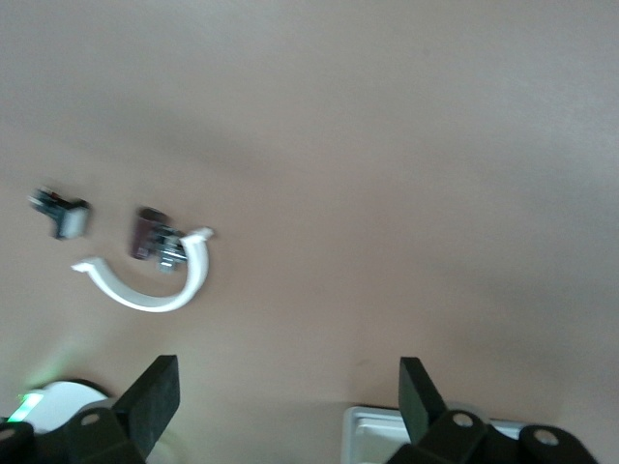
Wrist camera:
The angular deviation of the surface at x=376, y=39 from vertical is 90°.
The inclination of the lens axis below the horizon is 65°.
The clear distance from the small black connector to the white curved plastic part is 31 millimetres.
